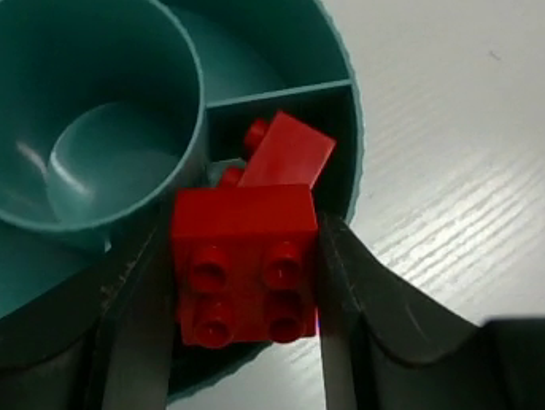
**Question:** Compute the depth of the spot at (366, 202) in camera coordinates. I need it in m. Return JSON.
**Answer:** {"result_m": 0.264}

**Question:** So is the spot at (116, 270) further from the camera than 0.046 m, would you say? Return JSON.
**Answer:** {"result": true}

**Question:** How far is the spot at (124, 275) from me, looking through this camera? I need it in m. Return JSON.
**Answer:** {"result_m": 0.103}

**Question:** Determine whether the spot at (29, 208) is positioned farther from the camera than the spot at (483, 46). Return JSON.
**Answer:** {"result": false}

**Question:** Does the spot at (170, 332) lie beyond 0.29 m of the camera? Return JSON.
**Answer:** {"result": false}

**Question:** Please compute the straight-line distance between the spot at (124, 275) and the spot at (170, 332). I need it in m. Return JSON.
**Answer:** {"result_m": 0.032}

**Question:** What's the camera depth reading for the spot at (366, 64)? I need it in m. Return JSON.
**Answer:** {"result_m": 0.277}

